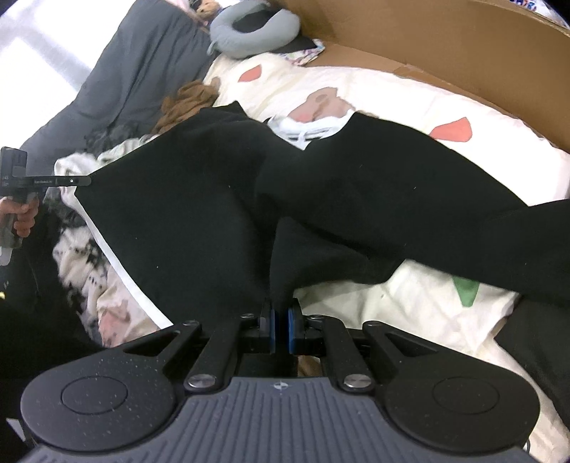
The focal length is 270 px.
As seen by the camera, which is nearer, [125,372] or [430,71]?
[125,372]

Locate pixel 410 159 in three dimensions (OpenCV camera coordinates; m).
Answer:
(0.178, -0.118, 0.327)

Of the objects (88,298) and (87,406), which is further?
(88,298)

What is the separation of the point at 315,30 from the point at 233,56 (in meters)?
0.268

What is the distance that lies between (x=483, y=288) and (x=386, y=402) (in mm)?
258

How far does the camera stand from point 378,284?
0.935 feet

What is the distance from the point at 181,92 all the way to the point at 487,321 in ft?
3.100

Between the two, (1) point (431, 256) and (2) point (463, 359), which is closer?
(2) point (463, 359)

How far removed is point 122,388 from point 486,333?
29.2 cm

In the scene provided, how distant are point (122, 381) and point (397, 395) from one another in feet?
0.215

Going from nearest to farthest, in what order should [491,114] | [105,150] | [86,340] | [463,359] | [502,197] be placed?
[463,359]
[502,197]
[491,114]
[86,340]
[105,150]

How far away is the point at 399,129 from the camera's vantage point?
35.4 cm

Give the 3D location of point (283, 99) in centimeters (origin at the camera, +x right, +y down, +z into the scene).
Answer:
(0.1, -33.3, 55.0)

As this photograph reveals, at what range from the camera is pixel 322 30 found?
0.604m

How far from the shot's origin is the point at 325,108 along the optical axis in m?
0.470

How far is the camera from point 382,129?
1.198 ft

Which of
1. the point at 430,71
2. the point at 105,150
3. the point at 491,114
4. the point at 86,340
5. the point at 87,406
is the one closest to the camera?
the point at 87,406

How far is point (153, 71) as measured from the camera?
26.21 inches

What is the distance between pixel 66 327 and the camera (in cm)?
51.8

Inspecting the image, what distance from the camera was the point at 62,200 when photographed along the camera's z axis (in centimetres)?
59.4

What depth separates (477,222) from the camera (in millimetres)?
248

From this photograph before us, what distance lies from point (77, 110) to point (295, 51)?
2.498 ft

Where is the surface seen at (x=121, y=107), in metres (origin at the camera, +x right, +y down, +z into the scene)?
(-0.555, -0.468, 0.697)
